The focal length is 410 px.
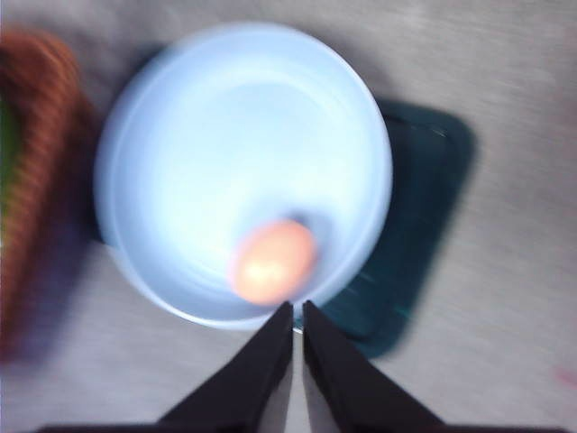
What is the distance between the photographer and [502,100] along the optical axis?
0.826ft

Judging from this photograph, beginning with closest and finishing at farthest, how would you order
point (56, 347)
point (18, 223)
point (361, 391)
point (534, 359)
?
point (361, 391) < point (534, 359) < point (18, 223) < point (56, 347)

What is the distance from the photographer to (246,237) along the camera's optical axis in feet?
0.942

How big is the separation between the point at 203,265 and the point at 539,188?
223 millimetres

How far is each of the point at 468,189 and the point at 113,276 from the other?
0.267 meters

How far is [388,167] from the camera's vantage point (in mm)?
238

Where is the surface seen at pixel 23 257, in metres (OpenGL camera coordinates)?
(-0.198, -0.031, -0.298)

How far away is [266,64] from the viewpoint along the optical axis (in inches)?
10.82

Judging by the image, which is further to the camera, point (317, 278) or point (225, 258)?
point (225, 258)

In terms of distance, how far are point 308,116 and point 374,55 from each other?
61 millimetres

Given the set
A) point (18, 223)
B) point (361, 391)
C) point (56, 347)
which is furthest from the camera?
point (56, 347)

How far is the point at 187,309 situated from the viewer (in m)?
0.273

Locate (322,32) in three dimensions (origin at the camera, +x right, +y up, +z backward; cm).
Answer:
(1.8, 13.0, -29.0)

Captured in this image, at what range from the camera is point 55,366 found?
12.82 inches

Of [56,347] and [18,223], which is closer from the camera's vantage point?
[18,223]

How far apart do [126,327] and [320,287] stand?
6.46 inches

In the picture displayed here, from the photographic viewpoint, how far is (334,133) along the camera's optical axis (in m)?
0.265

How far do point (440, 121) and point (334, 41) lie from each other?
95 mm

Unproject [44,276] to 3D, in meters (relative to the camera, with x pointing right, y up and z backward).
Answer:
(-0.205, -0.050, -0.334)

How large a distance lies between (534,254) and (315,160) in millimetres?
144

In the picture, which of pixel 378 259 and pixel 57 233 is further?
pixel 57 233

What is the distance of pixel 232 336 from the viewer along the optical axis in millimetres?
290

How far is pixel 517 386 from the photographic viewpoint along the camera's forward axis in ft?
0.779
